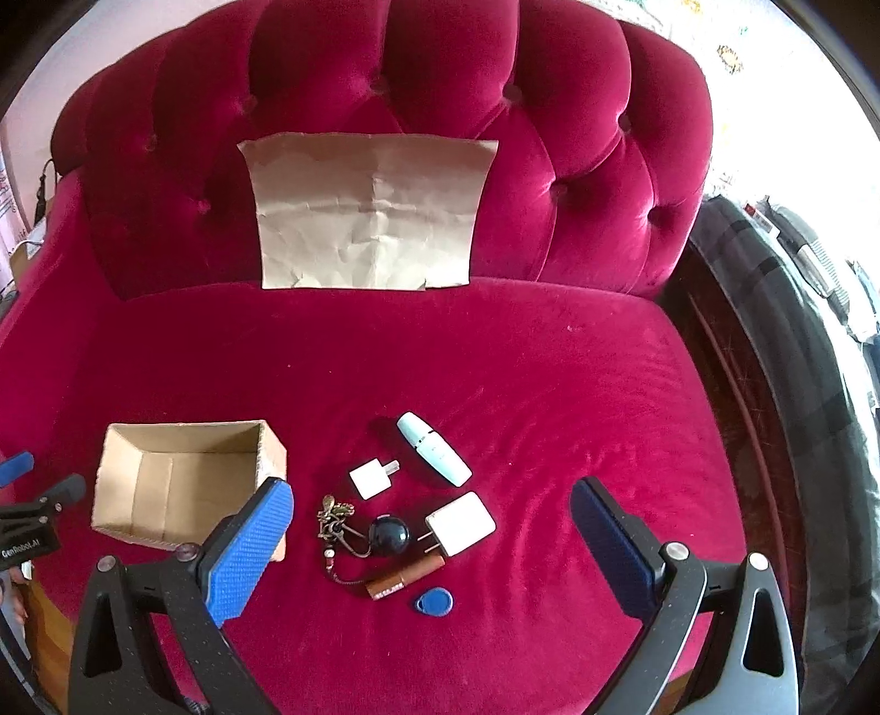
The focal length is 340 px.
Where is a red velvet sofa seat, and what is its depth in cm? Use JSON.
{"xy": [523, 385], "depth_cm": 38.6}
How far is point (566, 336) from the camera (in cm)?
43.5
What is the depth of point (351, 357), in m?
0.389
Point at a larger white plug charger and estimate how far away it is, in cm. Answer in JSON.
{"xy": [460, 524], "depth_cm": 28.0}
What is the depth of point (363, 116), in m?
0.329
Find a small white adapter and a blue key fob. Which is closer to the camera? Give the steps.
Small white adapter: at (372, 479), depth: about 29.6 cm
Blue key fob: at (435, 601), depth: about 25.8 cm
Comparison: 25.8 < 29.6
Closer: blue key fob
